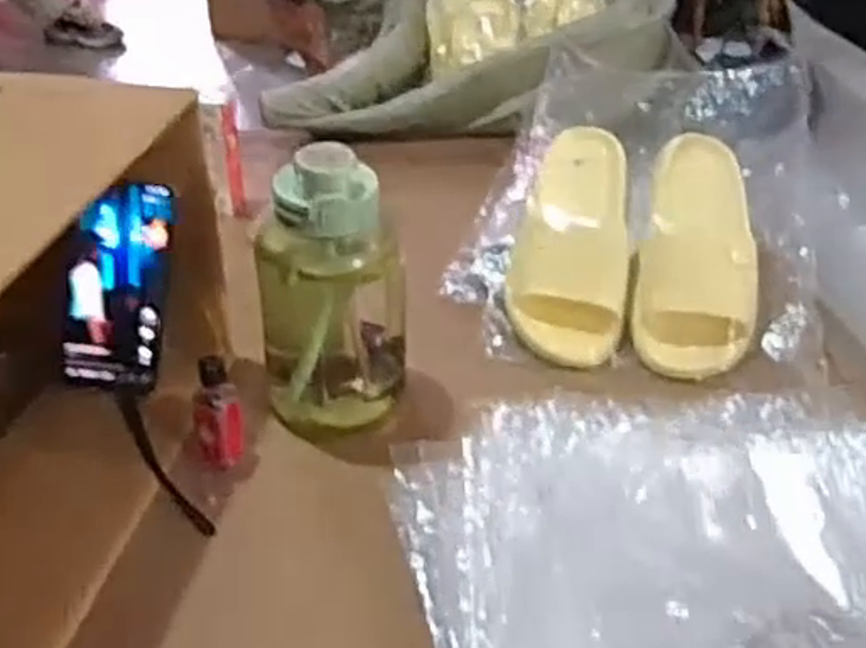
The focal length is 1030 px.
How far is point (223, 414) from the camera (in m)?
0.72
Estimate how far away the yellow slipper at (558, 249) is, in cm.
91.8
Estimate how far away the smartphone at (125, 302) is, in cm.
78.4
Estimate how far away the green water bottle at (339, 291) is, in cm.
75.3
